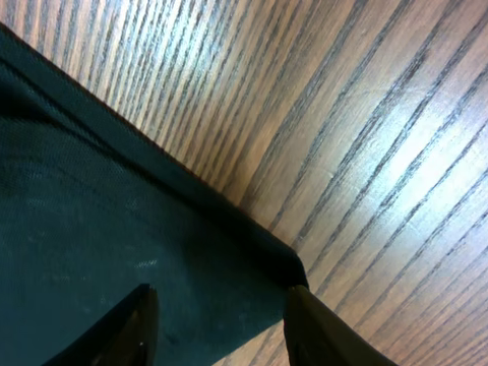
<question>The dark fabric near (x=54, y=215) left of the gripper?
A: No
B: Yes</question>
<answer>B</answer>
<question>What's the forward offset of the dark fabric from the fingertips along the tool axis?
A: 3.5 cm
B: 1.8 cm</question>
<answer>A</answer>
